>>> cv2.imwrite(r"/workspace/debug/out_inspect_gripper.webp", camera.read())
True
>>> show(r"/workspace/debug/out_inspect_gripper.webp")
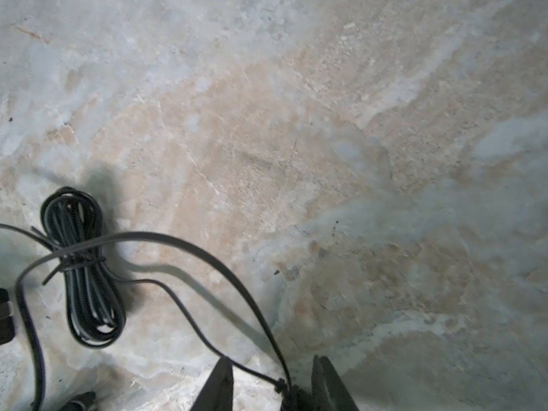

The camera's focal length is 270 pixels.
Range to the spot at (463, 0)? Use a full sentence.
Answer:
Relative to the camera, the spot at (463, 0) sits at a depth of 0.12 m.
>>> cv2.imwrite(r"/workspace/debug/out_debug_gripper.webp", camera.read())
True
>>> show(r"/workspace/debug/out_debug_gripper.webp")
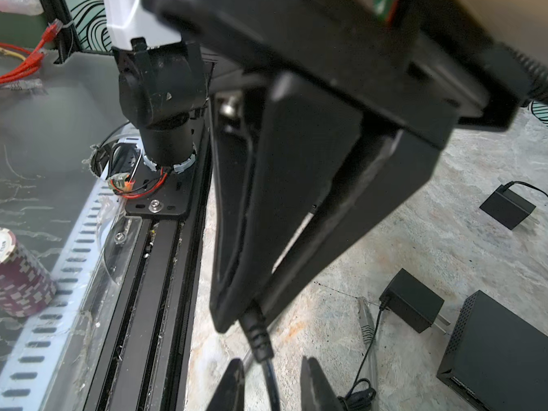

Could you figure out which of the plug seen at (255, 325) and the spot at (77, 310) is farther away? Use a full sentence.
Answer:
Of the pair the plug seen at (255, 325) and the spot at (77, 310), the one farther out is the spot at (77, 310).
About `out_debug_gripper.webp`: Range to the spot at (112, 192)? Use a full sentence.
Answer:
The spot at (112, 192) appears at a camera distance of 0.34 m.
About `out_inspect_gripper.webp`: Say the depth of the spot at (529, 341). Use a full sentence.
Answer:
The camera sees the spot at (529, 341) at a depth of 0.10 m.
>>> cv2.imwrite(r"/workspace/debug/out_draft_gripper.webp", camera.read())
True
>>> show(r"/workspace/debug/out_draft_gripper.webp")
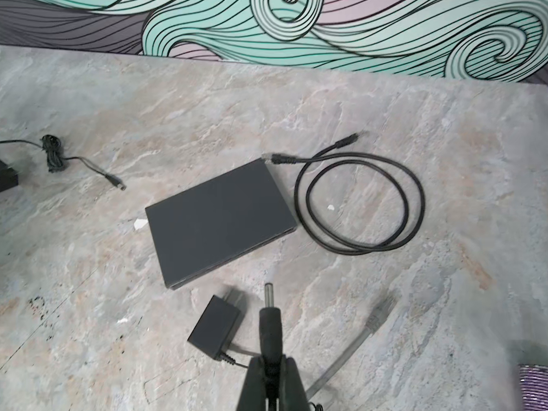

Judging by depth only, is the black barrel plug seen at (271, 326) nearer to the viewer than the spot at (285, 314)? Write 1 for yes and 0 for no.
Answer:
1
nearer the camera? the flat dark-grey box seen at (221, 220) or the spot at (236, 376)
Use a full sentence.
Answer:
Depth-wise, of the flat dark-grey box seen at (221, 220) and the spot at (236, 376), the nearer is the spot at (236, 376).
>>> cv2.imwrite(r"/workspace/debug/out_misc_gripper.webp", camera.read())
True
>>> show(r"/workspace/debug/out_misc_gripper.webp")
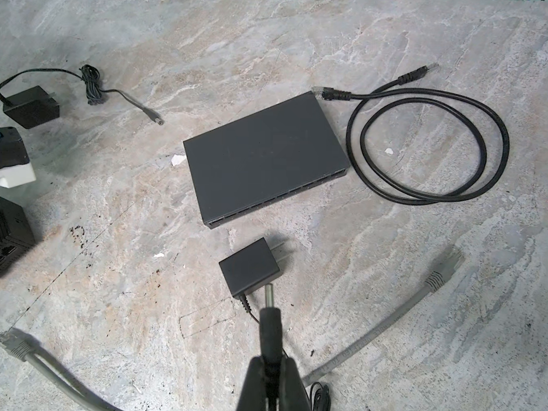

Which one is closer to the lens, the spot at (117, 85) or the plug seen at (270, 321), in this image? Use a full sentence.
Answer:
Of the plug seen at (270, 321) and the spot at (117, 85), the one nearer the lens is the plug seen at (270, 321).
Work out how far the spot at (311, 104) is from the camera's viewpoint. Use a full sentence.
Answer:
The spot at (311, 104) has a depth from the camera of 0.32 m.
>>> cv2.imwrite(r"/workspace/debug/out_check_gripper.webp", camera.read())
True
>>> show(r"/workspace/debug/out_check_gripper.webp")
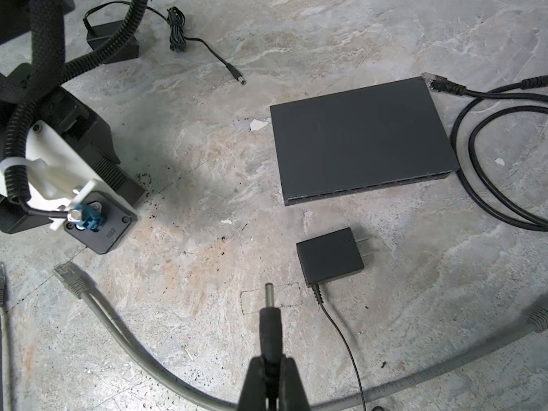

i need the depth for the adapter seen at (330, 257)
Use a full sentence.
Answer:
The image puts the adapter seen at (330, 257) at a depth of 0.23 m.
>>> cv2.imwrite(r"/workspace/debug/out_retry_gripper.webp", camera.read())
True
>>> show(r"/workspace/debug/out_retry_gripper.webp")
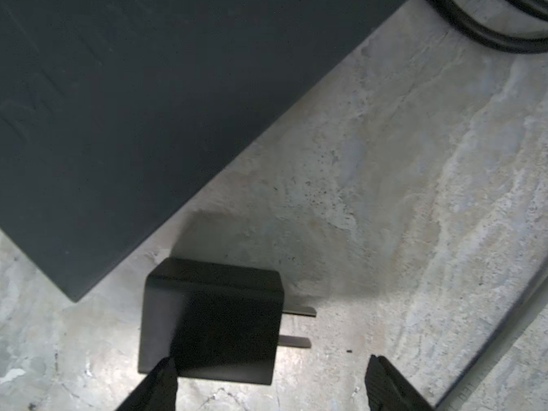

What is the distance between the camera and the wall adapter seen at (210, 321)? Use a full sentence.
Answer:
The z-distance from the camera to the wall adapter seen at (210, 321) is 0.10 m.
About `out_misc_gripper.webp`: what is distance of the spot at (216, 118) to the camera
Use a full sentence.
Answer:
The range from the camera to the spot at (216, 118) is 0.36 m.
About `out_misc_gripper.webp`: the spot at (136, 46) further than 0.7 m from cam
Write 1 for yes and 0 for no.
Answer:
0
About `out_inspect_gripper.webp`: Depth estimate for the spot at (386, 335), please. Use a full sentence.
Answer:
Seen from the camera, the spot at (386, 335) lies at a depth of 0.11 m.
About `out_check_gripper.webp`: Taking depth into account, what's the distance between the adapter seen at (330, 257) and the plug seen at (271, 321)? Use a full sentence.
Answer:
In the real scene, the adapter seen at (330, 257) and the plug seen at (271, 321) are separated by 0.15 m, point to point.
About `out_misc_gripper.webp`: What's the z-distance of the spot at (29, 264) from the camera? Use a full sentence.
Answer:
The range from the camera to the spot at (29, 264) is 0.31 m.
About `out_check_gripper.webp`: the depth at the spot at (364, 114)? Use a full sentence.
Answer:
The range from the camera to the spot at (364, 114) is 0.28 m.
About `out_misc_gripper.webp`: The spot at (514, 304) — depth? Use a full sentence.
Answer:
The distance between the lens and the spot at (514, 304) is 0.24 m.
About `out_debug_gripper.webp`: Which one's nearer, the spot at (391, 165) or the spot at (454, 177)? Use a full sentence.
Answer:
Comparing how far the spot at (391, 165) and the spot at (454, 177) are from the camera, the nearer is the spot at (391, 165).
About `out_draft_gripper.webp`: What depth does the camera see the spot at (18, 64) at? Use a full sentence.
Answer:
The range from the camera to the spot at (18, 64) is 0.53 m.
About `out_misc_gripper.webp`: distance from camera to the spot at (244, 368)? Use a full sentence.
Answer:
The distance between the lens and the spot at (244, 368) is 0.24 m.
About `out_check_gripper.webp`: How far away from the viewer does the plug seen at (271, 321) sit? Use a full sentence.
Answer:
By my estimate, the plug seen at (271, 321) is 0.09 m from the camera.
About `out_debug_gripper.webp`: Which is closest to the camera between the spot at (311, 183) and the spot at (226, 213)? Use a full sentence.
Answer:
From the camera's viewpoint, the closer of the spot at (311, 183) and the spot at (226, 213) is the spot at (311, 183).
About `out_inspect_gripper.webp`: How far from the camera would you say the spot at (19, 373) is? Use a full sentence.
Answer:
The z-distance from the camera to the spot at (19, 373) is 0.13 m.
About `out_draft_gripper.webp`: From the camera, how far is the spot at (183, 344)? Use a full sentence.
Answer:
The z-distance from the camera to the spot at (183, 344) is 0.29 m.
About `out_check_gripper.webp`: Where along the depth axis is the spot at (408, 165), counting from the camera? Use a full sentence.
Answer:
The distance between the lens and the spot at (408, 165) is 0.25 m.
